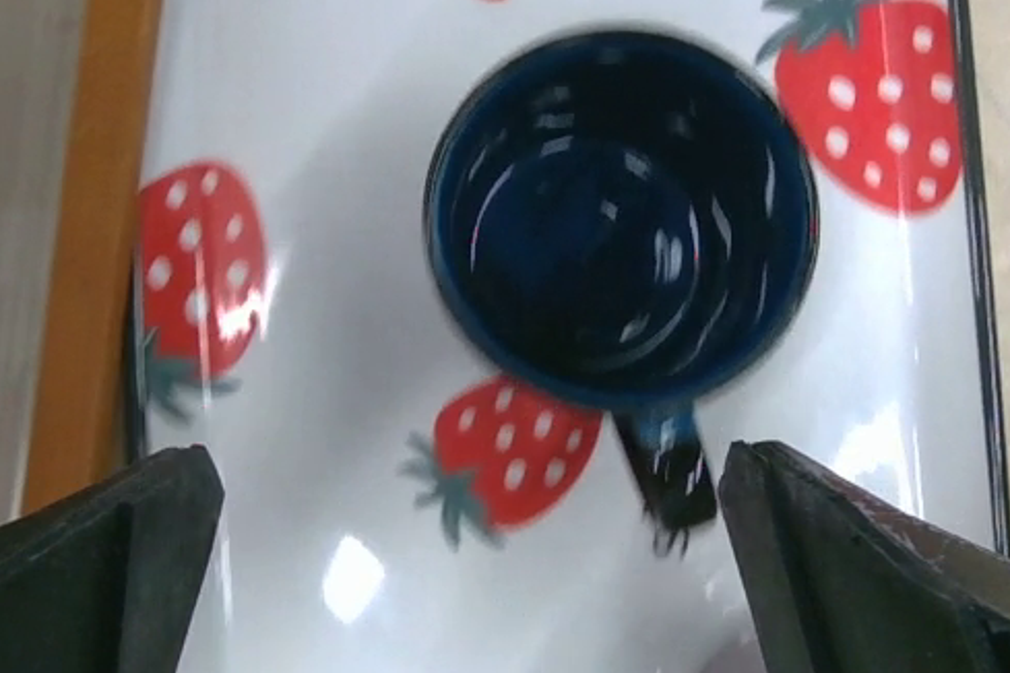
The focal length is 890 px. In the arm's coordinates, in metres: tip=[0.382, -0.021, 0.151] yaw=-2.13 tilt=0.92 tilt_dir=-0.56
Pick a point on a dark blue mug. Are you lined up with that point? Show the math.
Dark blue mug: pixel (620, 197)
Going straight down, the gripper lands at: (496, 434)
Offset right in the image ≈ 0.036 m
Offset up in the image ≈ 0.070 m
Image right, in the arm's axes = (cos(yaw), sin(yaw)) = (cos(-2.13), sin(-2.13)) = (-0.531, -0.848)
Image up, in the arm's axes = (-sin(yaw), cos(yaw)) = (0.848, -0.531)
Move = offset right · image right + offset up · image up = 0.036 · (-0.531, -0.848) + 0.070 · (0.848, -0.531) = (0.040, -0.068) m
New position = tip + move = (0.382, -0.021) + (0.040, -0.068) = (0.422, -0.089) m
Length of the move = √(0.040² + (-0.068)²) = 0.079 m
Lined up (within 0.02 m)? 0.079 ≥ 0.02, so no
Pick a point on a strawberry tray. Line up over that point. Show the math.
Strawberry tray: pixel (455, 649)
Going straight down, the gripper lands at: (496, 434)
Offset right in the image ≈ -0.012 m
Offset up in the image ≈ -0.067 m
Image right, in the arm's axes = (cos(yaw), sin(yaw)) = (cos(-2.13), sin(-2.13)) = (-0.531, -0.848)
Image up, in the arm's axes = (-sin(yaw), cos(yaw)) = (0.848, -0.531)
Move = offset right · image right + offset up · image up = -0.012 · (-0.531, -0.848) + (-0.067) · (0.848, -0.531) = (-0.050, 0.046) m
New position = tip + move = (0.382, -0.021) + (-0.050, 0.046) = (0.332, 0.025) m
Length of the move = √((-0.050)² + 0.046²) = 0.068 m
Lined up to begin with (within 0.02 m)? 0.068 ≥ 0.02, so no
